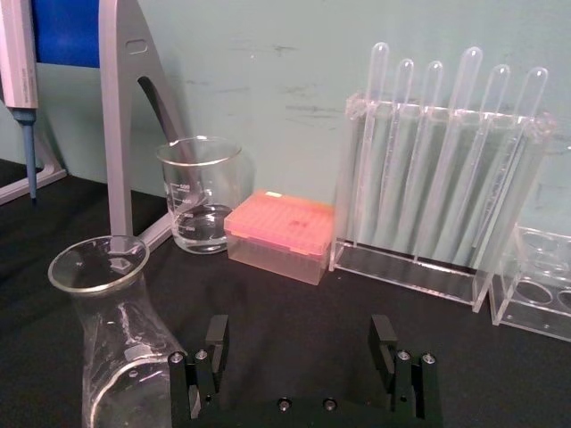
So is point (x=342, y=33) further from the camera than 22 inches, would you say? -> No.
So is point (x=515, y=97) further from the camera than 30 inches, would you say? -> No.
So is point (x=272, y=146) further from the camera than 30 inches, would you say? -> No.
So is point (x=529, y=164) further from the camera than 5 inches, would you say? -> Yes.
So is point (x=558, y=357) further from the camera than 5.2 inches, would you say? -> Yes.
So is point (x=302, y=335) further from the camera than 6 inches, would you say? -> Yes.
